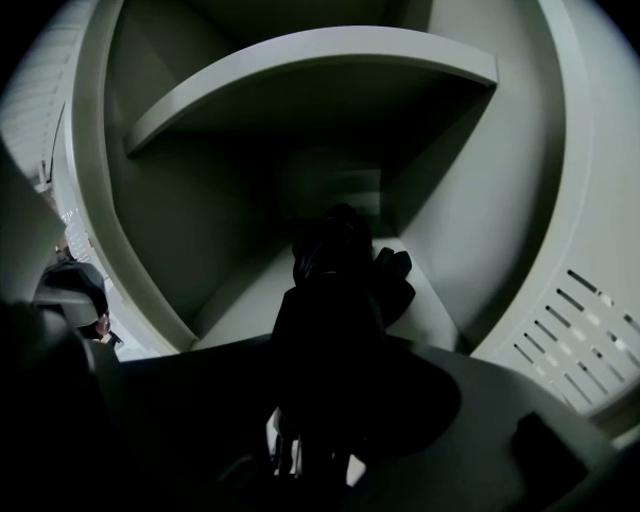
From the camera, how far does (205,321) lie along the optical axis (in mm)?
158

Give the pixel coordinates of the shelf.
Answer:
(304, 56)

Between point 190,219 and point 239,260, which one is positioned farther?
point 239,260

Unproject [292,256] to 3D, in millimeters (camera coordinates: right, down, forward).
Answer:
(-47, 1, 269)

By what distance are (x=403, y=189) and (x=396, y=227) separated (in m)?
0.081

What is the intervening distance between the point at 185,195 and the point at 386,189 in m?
0.368

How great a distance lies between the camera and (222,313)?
16.8cm

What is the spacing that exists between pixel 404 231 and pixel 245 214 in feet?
0.954

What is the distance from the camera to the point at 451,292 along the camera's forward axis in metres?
0.128

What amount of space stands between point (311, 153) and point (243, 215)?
23.5 cm

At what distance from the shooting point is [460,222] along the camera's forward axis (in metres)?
0.111

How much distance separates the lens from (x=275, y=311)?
16.7 cm

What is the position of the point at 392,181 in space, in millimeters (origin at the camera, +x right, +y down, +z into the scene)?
(146, -153, 290)

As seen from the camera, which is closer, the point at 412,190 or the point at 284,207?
the point at 412,190

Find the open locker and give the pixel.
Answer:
(505, 195)

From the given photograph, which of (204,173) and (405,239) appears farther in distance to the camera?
(405,239)

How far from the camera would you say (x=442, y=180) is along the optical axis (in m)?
0.128

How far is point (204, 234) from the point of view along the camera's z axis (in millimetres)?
184

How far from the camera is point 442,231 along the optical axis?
0.141m

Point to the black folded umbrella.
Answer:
[334, 291]
